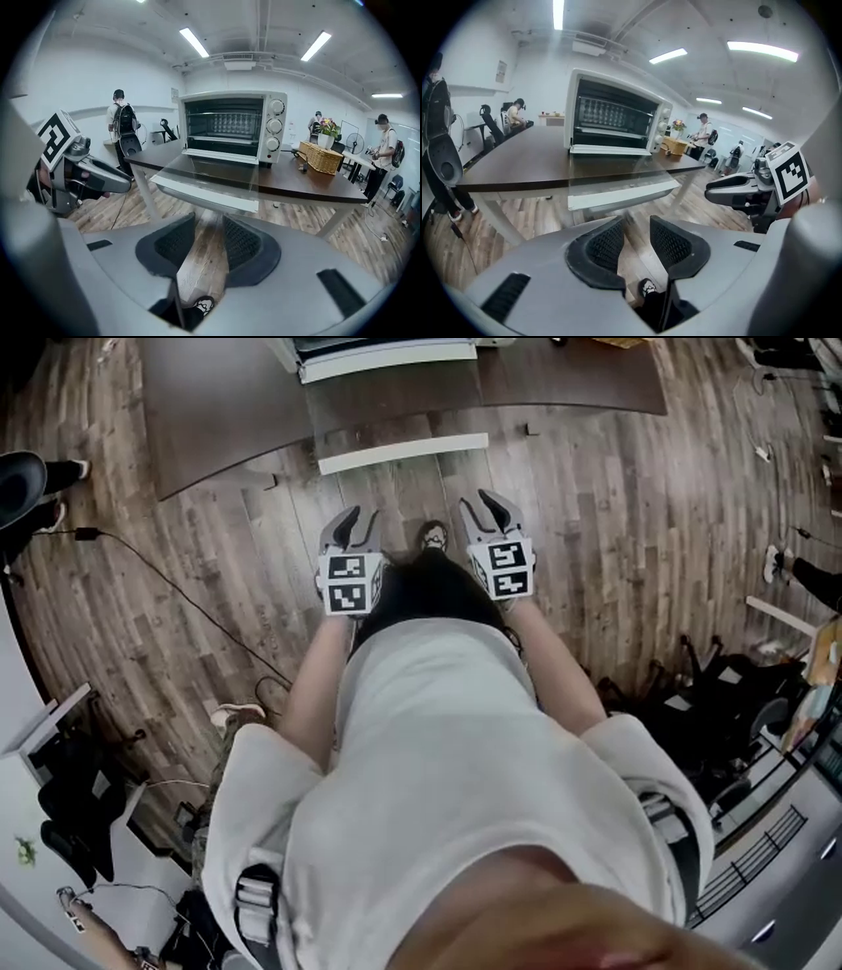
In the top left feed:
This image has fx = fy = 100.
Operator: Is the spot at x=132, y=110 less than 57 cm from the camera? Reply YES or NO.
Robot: NO
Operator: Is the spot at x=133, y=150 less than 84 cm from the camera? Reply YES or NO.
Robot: NO
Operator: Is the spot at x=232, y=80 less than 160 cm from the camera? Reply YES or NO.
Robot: NO
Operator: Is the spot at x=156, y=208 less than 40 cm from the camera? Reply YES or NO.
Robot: NO
